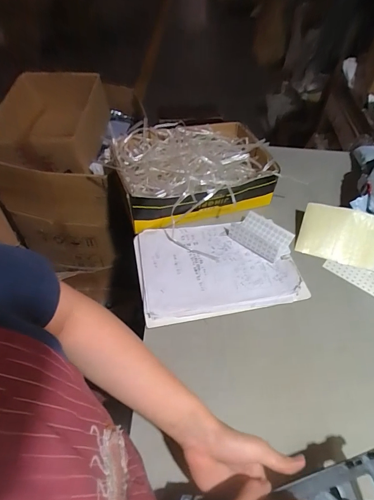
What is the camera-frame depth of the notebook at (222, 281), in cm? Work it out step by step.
Edge pixels: (139, 285), (293, 259)
Real size across the view ≈ 32.6 cm
Size in pixels = √((293 - 139)² + (285 - 259)²) = 156 px
Focal length ≈ 320 px
Depth = focal length × real size / size in pixels = 320 × 32.6 / 156 = 66.9 cm
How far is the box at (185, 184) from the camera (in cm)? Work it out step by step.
Edge pixels: (121, 185), (271, 156)
Real size across the view ≈ 37.1 cm
Size in pixels = √((271 - 121)² + (185 - 156)²) = 153 px
Depth = focal length × real size / size in pixels = 320 × 37.1 / 153 = 77.6 cm
